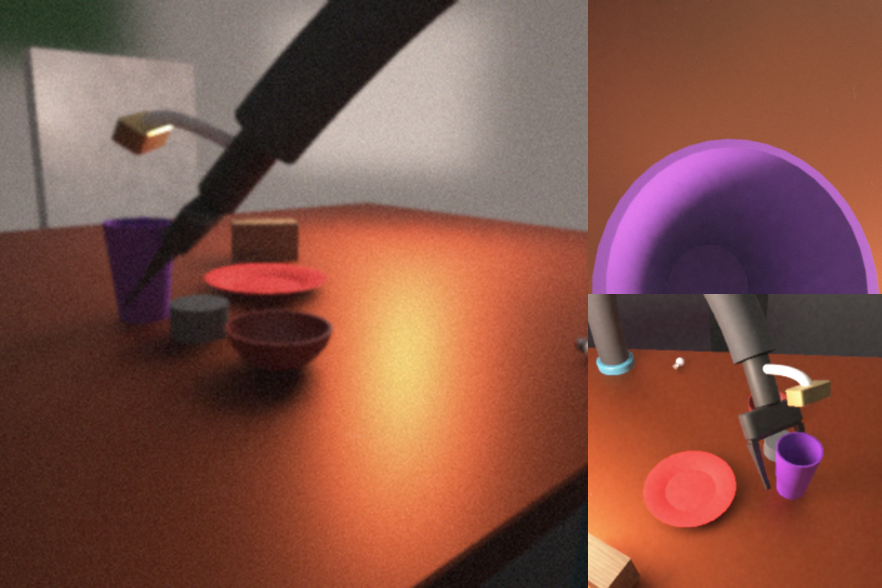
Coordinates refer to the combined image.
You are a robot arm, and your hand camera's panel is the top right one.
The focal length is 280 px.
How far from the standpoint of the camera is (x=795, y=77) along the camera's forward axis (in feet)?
0.834

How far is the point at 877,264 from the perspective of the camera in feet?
0.597

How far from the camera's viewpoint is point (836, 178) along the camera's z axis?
0.685 ft

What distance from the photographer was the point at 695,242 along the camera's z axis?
0.155m

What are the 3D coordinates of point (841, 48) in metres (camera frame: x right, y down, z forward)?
(0.107, -0.099, 0.286)

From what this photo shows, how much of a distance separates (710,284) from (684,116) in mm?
117

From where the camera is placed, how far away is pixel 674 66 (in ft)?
0.772

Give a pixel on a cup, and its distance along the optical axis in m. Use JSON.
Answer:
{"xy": [733, 228], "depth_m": 0.141}

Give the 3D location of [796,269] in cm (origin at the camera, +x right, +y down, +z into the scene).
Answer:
(2.4, 4.8, 11.0)

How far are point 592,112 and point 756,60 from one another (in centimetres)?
14.5

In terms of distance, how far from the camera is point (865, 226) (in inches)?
7.63

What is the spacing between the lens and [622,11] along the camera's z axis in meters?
0.258

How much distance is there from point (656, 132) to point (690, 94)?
0.044 meters

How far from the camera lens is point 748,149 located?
0.292 feet
